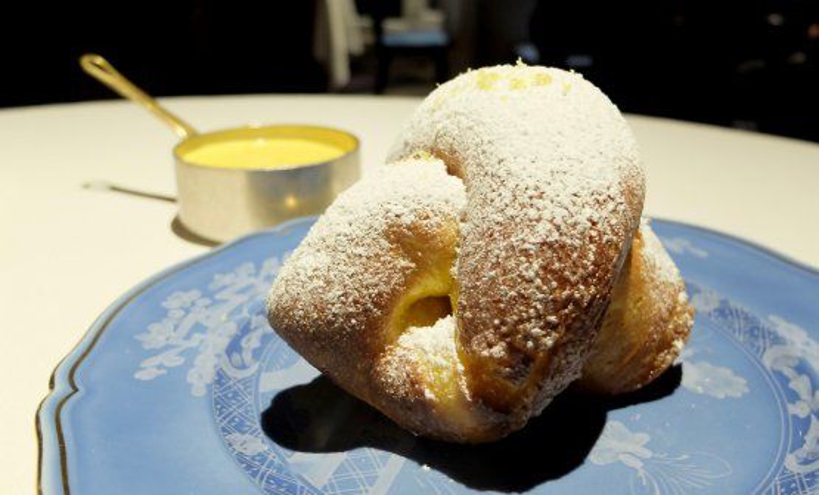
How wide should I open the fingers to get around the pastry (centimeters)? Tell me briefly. Width-wise, the pastry comes in at 11.9 centimetres.
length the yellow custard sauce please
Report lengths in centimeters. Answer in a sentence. At full length, the yellow custard sauce measures close to 7.9 centimetres.
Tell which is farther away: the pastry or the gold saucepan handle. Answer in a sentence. As for the pastry and the gold saucepan handle, the farther away is the gold saucepan handle.
